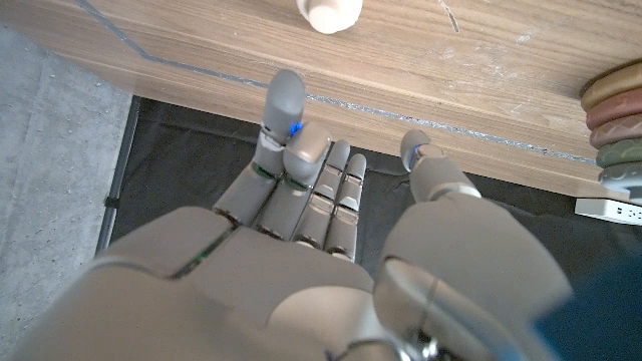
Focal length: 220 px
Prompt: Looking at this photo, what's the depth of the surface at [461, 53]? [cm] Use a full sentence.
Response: The camera is separated from the surface at [461, 53] by 20 cm.

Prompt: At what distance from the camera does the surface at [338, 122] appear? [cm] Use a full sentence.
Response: Relative to the camera, the surface at [338, 122] sits at a depth of 45 cm.

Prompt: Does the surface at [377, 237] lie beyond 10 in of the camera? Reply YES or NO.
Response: YES

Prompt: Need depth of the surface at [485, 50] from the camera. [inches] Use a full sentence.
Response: The surface at [485, 50] is at a depth of 8 in.

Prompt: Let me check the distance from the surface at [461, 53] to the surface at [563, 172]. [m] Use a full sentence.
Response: A straight line from the surface at [461, 53] to the surface at [563, 172] would be 0.47 m long.

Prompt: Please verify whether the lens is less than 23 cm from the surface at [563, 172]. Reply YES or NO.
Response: NO

